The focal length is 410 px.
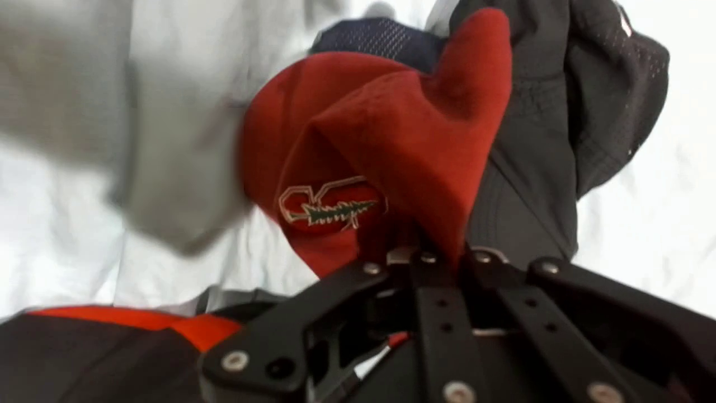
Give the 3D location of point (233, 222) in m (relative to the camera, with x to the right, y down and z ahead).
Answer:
(-0.091, 0.014, 0.294)

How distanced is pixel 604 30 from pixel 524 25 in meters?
0.05

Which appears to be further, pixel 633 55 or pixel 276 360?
pixel 633 55

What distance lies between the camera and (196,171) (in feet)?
0.90

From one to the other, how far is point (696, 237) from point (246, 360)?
43.2 centimetres

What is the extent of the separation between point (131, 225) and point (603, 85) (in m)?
0.32

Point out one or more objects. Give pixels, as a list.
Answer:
- emblem (333, 207)

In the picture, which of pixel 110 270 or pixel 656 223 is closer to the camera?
pixel 110 270

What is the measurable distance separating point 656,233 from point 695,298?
9.3cm

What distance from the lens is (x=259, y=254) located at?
1.006 ft

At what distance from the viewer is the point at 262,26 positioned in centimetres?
25.9

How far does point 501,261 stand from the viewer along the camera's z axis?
126 mm

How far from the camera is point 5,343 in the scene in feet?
0.88

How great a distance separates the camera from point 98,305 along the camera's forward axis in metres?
0.30

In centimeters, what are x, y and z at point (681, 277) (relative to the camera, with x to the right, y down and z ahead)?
(29.9, 7.0, 38.2)

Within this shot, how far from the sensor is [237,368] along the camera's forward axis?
83 mm

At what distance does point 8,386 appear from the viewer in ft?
0.83

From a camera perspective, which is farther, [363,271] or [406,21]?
[406,21]
